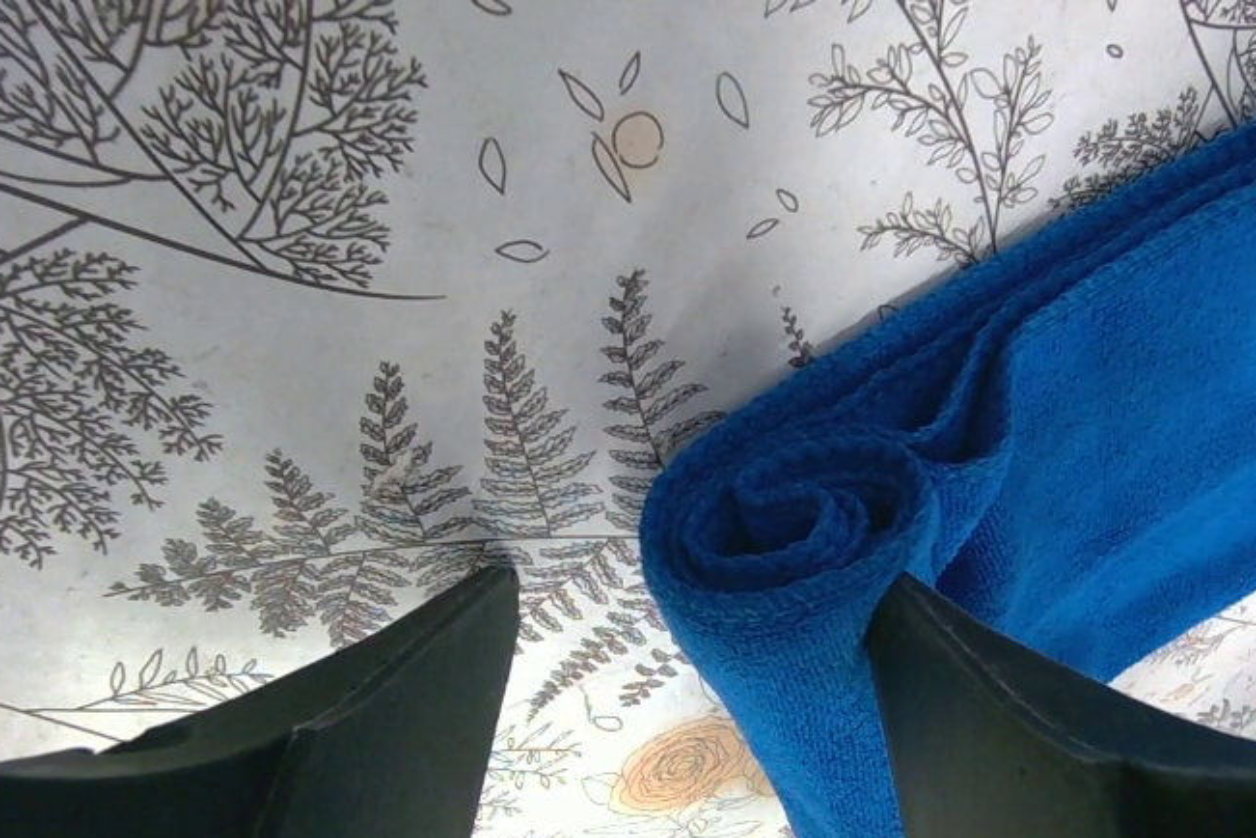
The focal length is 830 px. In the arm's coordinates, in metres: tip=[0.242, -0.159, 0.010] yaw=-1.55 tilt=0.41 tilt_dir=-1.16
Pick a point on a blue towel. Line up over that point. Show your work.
Blue towel: at (1177, 387)
Where the gripper would land: (687, 580)
Error right in the picture ≈ 0.111 m
Error up in the picture ≈ 0.013 m
Picture right, in the arm's axes = (cos(yaw), sin(yaw)) = (cos(-1.55), sin(-1.55)) = (0.021, -1.000)
Picture up, in the arm's axes = (-sin(yaw), cos(yaw)) = (1.000, 0.021)
Move = error right * picture right + error up * picture up = 0.111 * (0.021, -1.000) + 0.013 * (1.000, 0.021) = (0.015, -0.111) m
Target = tip + move = (0.242, -0.159) + (0.015, -0.111) = (0.257, -0.270) m
Length of the move = sqrt(0.015^2 + (-0.111)^2) = 0.112 m
Lined up to begin with (within 0.02 m)? 0.112 >= 0.02, so no
